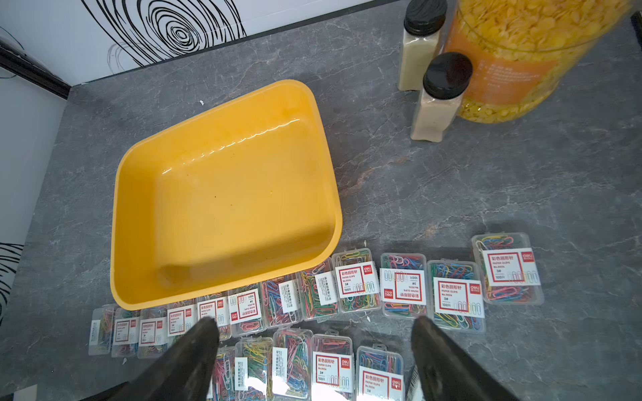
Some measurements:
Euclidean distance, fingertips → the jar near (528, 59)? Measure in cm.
27.8 centimetres
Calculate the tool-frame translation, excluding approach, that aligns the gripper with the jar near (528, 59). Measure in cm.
19.2 centimetres right, 10.3 centimetres up
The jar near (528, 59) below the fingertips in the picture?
no
